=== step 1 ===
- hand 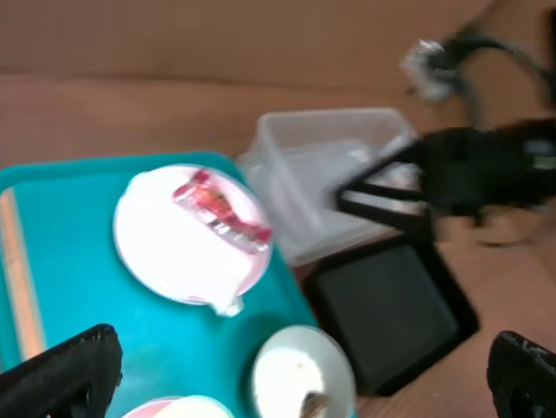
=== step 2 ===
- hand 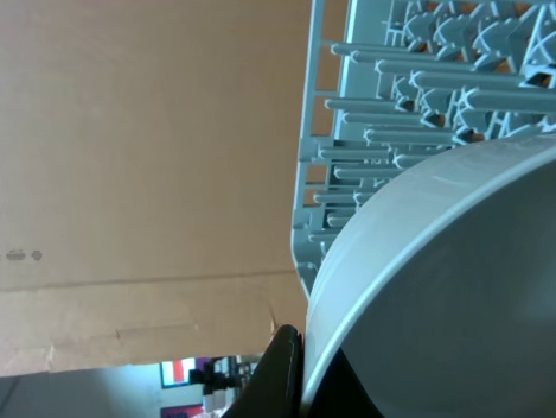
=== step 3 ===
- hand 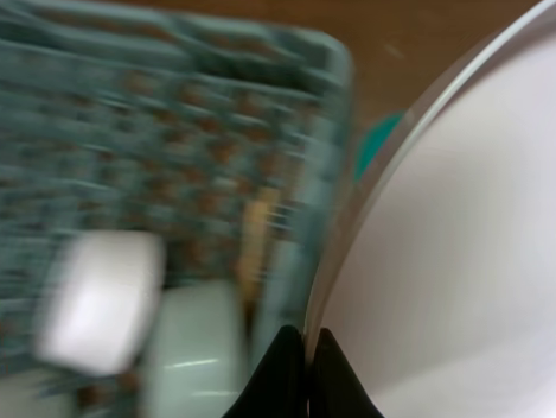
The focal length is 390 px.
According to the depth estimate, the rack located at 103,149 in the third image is 395mm from the camera.
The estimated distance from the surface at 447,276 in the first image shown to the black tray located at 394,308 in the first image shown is 126mm.
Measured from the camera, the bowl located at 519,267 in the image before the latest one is 127mm away.
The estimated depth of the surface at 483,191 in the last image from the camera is 124mm.
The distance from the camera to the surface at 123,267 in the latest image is 285mm.
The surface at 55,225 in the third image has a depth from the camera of 392mm.
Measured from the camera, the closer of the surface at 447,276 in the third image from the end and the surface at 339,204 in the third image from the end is the surface at 339,204 in the third image from the end.
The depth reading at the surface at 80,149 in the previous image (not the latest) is 504mm.
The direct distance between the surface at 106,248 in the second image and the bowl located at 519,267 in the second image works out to 527mm.
